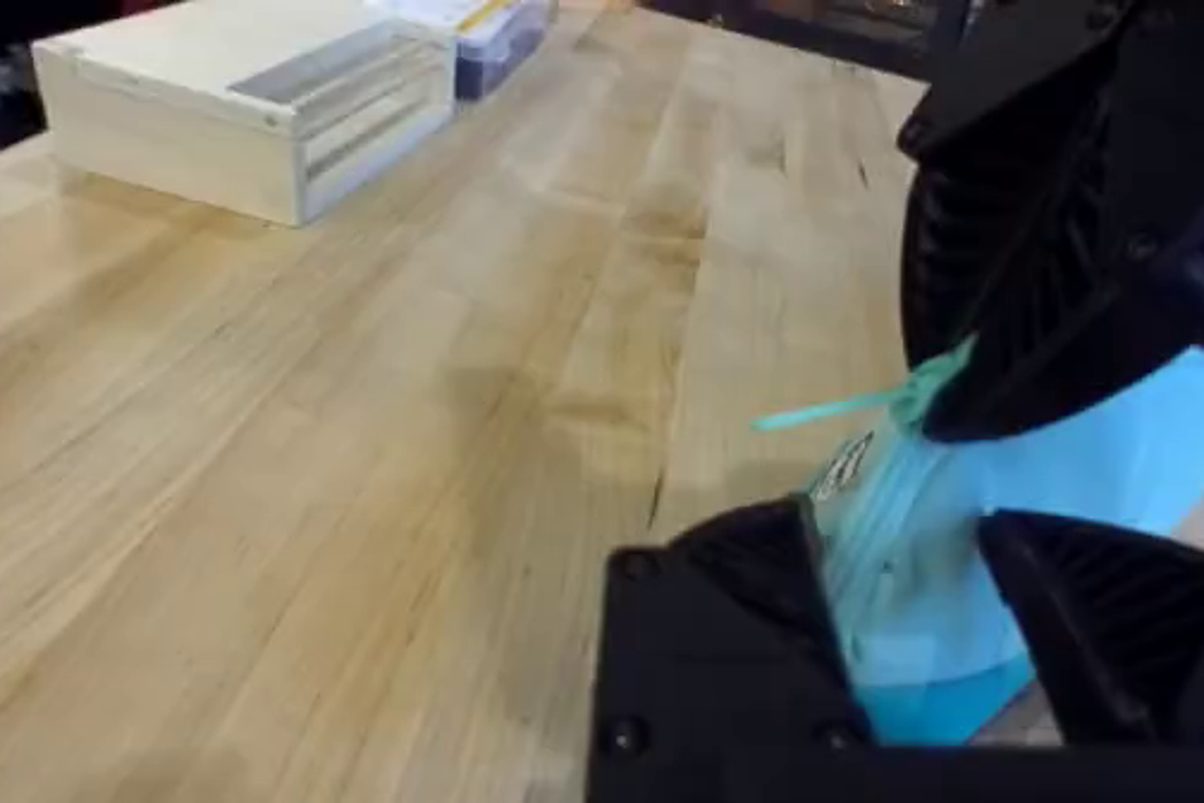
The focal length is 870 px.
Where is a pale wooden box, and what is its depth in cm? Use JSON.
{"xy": [237, 108], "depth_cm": 36.4}
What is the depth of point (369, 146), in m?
0.45
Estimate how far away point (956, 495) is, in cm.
20.4
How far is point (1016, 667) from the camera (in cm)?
22.8
